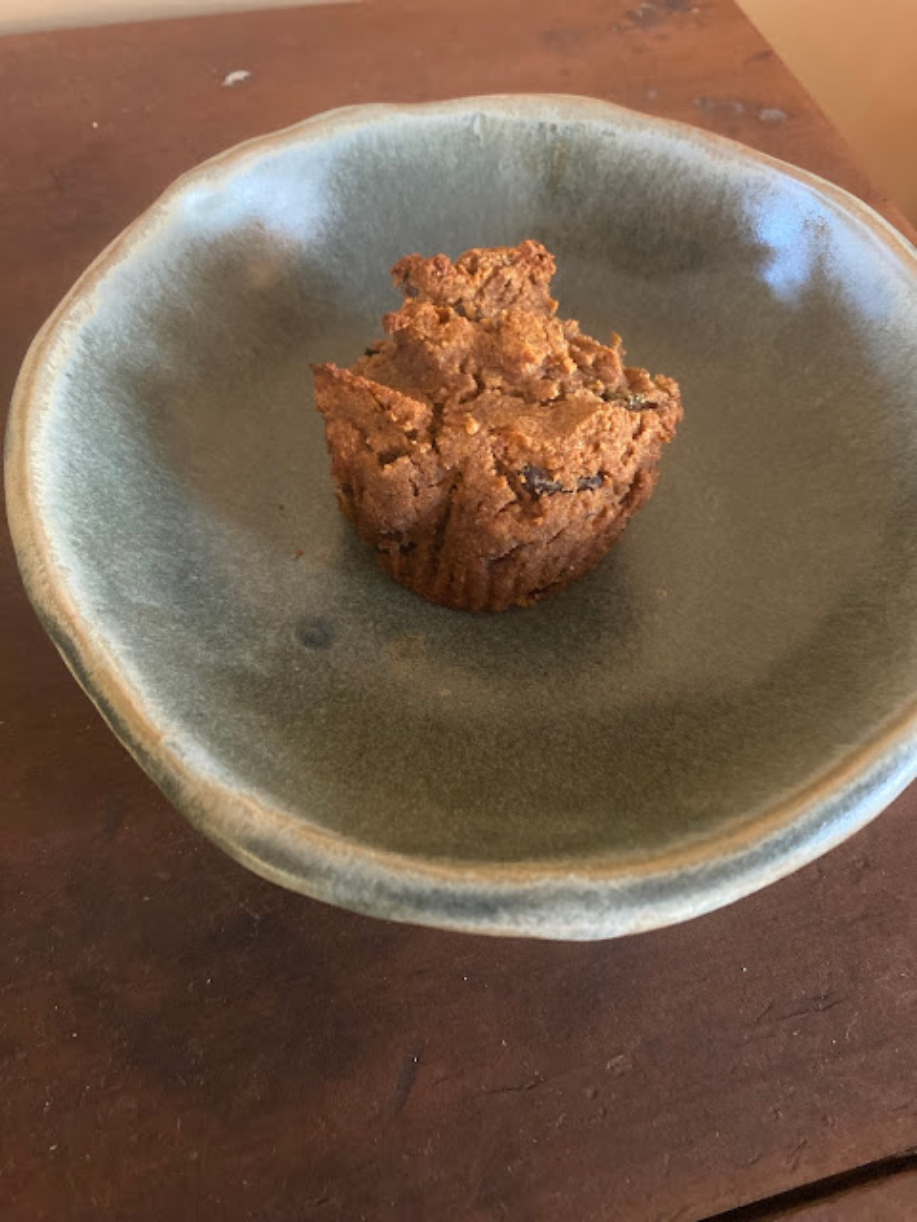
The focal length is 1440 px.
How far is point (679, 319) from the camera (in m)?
0.332
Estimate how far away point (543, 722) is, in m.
0.274
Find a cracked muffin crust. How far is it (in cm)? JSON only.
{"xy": [490, 432], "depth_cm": 26.6}
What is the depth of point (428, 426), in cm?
26.8
